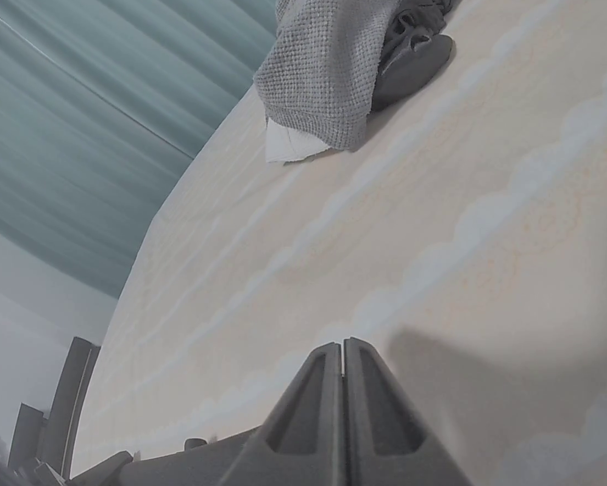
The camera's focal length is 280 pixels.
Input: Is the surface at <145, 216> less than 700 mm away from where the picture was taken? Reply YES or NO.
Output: NO
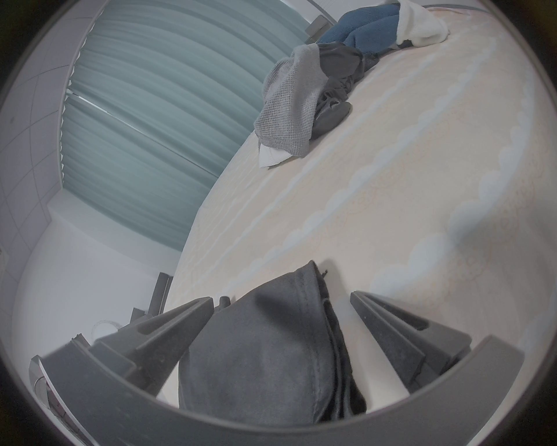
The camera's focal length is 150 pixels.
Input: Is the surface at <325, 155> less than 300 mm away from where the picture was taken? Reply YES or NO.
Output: YES
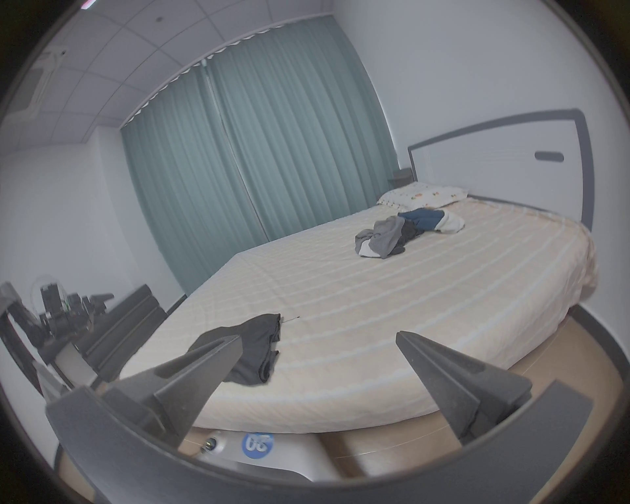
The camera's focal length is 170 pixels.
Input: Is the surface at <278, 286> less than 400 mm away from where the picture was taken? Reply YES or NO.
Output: NO
